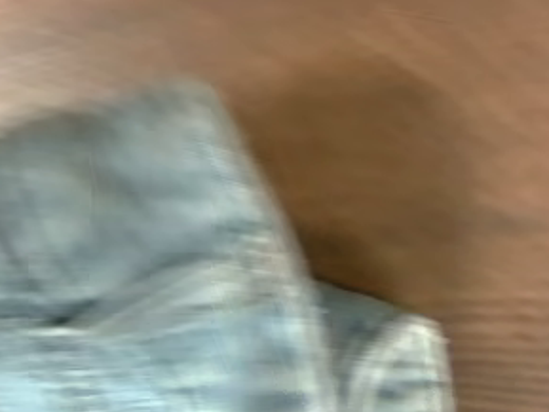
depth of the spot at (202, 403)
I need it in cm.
~15.6 cm
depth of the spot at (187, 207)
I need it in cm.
~15.1 cm
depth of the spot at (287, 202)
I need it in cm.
~14.9 cm
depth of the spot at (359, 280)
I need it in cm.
~14.8 cm
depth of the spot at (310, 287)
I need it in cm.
~15.0 cm
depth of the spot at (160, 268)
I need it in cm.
~15.3 cm
